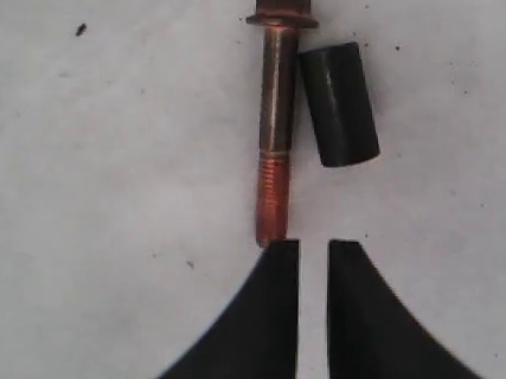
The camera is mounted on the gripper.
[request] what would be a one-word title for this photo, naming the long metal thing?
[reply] bolt
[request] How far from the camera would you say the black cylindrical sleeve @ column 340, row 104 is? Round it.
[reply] 6 inches
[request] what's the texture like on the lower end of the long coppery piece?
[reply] ridged screw threads
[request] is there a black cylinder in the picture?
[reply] yes, there's one on a pale surface.
